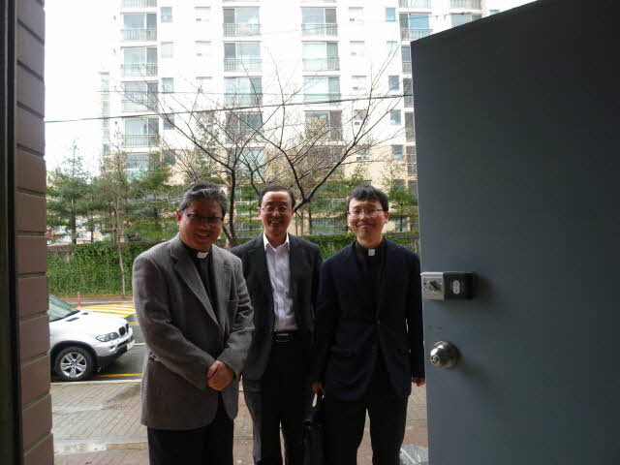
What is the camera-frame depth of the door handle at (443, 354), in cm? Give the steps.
Opposite edges: (429, 354), (460, 354)
Actual size across the view ≈ 8.3 cm
Size in pixels = 460 - 429 = 31 px
Focal length ≈ 430 px
Depth = focal length * actual size / size in pixels = 430 * 8.3 / 31 = 115.1 cm
